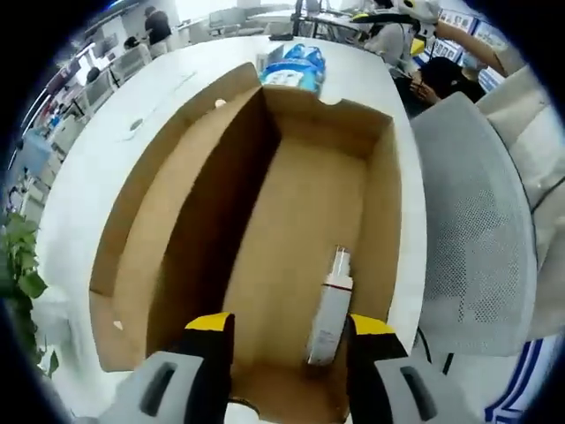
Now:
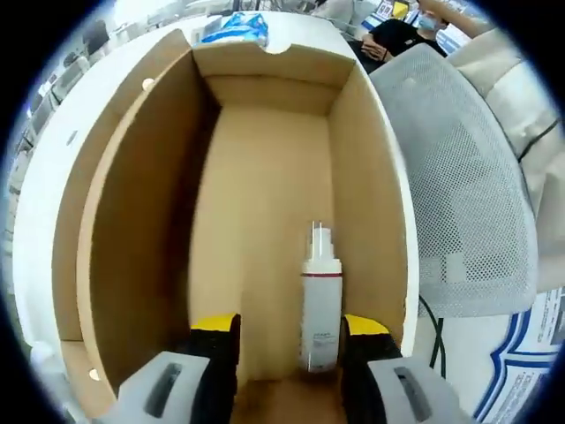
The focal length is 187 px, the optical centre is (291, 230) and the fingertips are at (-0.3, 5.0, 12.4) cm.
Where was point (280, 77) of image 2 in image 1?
[331, 121]
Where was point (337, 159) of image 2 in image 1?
[367, 198]
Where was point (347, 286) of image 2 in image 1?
[354, 300]
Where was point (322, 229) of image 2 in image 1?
[344, 252]
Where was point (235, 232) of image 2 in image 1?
[277, 244]
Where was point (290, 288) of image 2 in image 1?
[311, 295]
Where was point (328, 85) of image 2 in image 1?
[370, 134]
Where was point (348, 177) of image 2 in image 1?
[372, 215]
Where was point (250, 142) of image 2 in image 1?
[301, 173]
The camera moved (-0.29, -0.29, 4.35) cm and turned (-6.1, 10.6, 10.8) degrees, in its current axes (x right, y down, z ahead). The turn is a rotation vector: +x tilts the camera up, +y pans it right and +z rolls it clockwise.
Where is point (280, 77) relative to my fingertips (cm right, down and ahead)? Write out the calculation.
In image 1: (331, 121)
Lens distortion: too large to triangulate
Estimated depth ~ 13.5 cm
Right of the camera ~ -1.1 cm
Down from the camera ~ -14.8 cm
From the fingertips = (right, down, depth) - fingertips = (-1.1, -14.8, 13.5) - (-0.3, 5.0, 12.4) = (-0.8, -19.8, 1.1) cm
If I closed now, would that point be between the fingertips? no
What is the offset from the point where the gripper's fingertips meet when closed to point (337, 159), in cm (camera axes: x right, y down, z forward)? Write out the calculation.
In image 1: (367, 198)
Lens distortion: too large to triangulate
Estimated depth ~ 16.2 cm
Right of the camera ~ 4.3 cm
Down from the camera ~ -6.6 cm
From the fingertips = (right, down, depth) - fingertips = (4.3, -6.6, 16.2) - (-0.3, 5.0, 12.4) = (4.6, -11.6, 3.8) cm
If I closed now, would that point be between the fingertips? no
